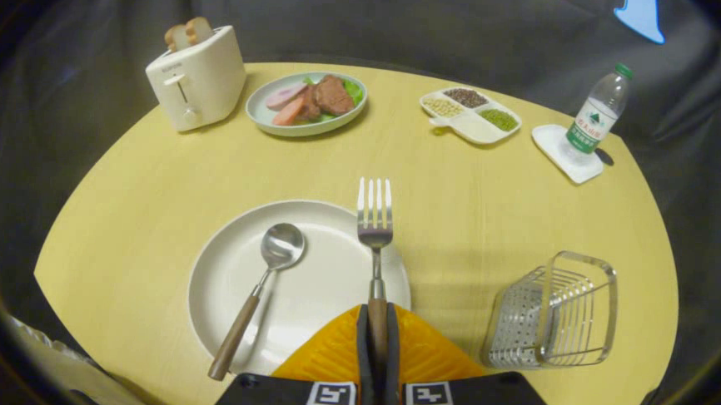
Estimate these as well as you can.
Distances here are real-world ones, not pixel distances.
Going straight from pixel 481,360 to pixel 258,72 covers 30.7 inches.
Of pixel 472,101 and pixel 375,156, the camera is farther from pixel 472,101.
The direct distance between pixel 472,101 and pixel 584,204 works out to 11.9 inches.
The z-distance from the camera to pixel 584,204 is 12.7 inches.
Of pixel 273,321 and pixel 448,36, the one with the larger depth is pixel 448,36.
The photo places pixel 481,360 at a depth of 7.8 inches.
